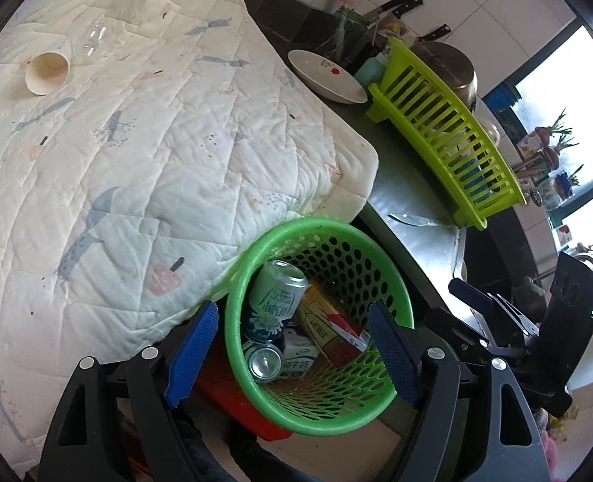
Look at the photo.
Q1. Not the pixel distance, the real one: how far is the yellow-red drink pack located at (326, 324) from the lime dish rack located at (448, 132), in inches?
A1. 16.2 inches

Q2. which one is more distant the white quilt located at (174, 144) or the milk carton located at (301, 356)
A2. the milk carton

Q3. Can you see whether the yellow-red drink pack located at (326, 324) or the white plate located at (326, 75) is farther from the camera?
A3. the white plate

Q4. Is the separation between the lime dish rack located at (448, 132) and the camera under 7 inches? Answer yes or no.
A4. no

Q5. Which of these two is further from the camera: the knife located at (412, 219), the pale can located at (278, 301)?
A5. the knife

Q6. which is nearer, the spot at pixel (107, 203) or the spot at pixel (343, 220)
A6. the spot at pixel (107, 203)

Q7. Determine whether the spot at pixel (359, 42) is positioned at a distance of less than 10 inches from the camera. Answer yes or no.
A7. no

